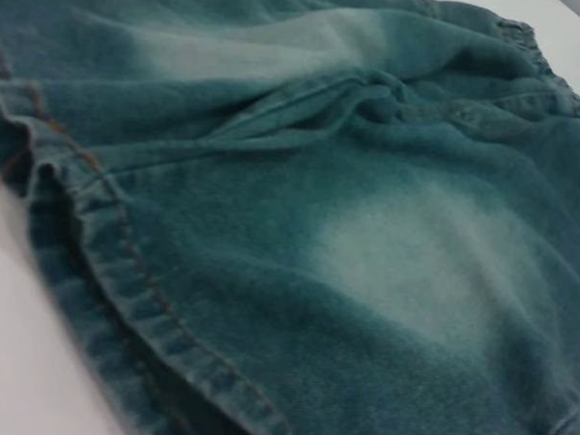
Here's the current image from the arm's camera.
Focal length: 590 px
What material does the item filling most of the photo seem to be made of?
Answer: It seems to be made of denim.
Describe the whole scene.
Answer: A blue-green denim garment with faded, pale patches lies loosely on a plain white surface. It has brownish stitching along an edge at the left and a gathered edge at the upper right. The picture is somewhat blurry, and the fabric is folded and creased.
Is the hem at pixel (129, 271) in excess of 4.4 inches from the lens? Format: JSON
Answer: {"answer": true}
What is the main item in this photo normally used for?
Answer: It is normally worn as clothing.
